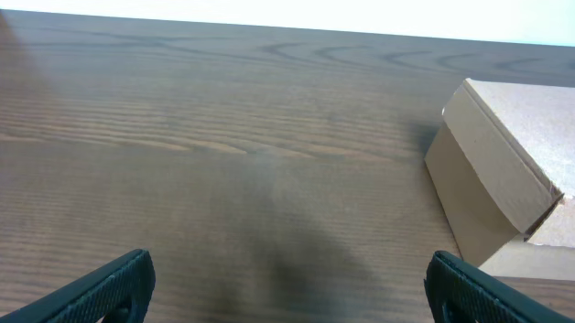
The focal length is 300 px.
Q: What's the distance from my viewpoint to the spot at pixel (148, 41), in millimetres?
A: about 494 millimetres
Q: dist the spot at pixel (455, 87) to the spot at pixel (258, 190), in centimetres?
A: about 34.6 centimetres
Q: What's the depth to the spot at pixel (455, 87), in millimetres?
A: about 439 millimetres
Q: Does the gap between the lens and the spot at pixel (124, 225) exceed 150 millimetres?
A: yes
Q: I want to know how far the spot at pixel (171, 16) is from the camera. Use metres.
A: about 0.564 metres
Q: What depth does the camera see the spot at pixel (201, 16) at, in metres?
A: about 0.563 metres
